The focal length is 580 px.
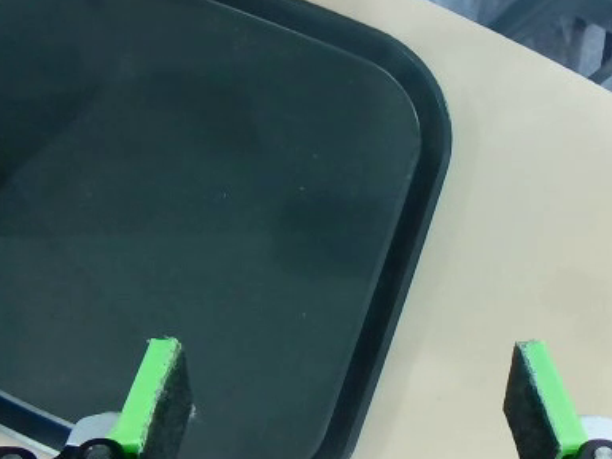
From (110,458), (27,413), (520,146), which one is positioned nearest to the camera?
(110,458)

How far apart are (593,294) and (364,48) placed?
7.79 inches

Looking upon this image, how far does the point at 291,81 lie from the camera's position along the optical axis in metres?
0.30

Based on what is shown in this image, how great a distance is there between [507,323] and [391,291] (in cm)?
7.5

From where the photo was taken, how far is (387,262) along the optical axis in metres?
0.29

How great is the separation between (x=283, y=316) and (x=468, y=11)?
1.11 m

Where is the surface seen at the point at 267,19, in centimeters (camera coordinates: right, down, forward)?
(-2.2, -11.2, 29.6)

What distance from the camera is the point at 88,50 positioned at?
0.28 metres

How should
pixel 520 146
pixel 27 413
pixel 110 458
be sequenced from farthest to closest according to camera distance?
1. pixel 520 146
2. pixel 27 413
3. pixel 110 458

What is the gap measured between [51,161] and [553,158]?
0.28 metres

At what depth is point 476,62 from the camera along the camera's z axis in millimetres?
312

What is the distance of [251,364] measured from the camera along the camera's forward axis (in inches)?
11.25

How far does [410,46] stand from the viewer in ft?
1.01

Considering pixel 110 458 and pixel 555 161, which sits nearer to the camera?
pixel 110 458

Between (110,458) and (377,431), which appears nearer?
(110,458)

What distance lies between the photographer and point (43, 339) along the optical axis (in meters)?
0.28

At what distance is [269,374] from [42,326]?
121mm

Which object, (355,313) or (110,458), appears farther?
(355,313)

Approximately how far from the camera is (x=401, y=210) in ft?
0.98

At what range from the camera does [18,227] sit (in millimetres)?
276

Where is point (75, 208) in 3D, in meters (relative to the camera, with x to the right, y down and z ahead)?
(-0.119, -0.010, 0.280)

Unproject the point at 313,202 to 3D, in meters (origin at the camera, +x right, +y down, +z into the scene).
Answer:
(0.004, -0.014, 0.294)

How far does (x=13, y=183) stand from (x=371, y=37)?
0.21m
